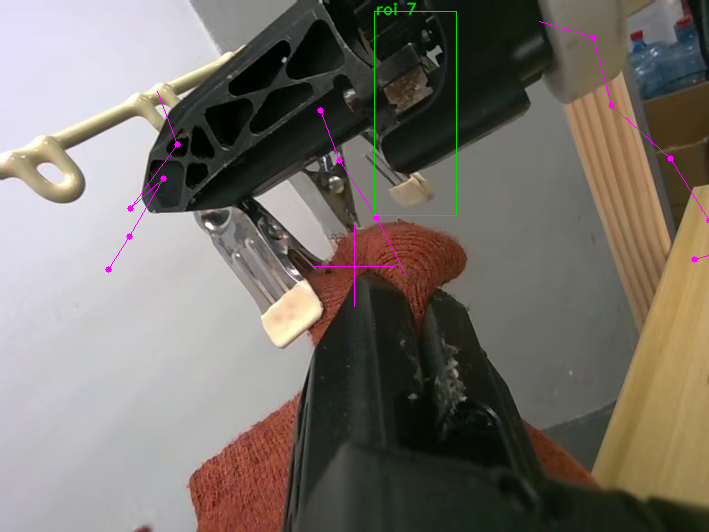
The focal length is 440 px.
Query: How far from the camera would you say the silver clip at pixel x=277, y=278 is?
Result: approximately 11.9 centimetres
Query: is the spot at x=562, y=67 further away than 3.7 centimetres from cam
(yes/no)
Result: yes
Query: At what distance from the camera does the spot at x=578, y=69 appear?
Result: approximately 8.2 centimetres
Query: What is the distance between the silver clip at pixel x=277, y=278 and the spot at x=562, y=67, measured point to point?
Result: approximately 8.2 centimetres
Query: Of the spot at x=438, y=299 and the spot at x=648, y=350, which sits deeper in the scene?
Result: the spot at x=648, y=350
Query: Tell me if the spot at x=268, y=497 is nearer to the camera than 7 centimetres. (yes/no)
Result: no
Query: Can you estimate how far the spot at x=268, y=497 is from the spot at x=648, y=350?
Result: approximately 27.3 centimetres
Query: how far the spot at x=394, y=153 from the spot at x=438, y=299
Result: approximately 3.0 centimetres
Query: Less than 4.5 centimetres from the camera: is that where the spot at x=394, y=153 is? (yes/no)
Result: no
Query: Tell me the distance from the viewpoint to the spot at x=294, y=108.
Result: approximately 8.9 centimetres
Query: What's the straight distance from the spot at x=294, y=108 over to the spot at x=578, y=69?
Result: approximately 5.6 centimetres
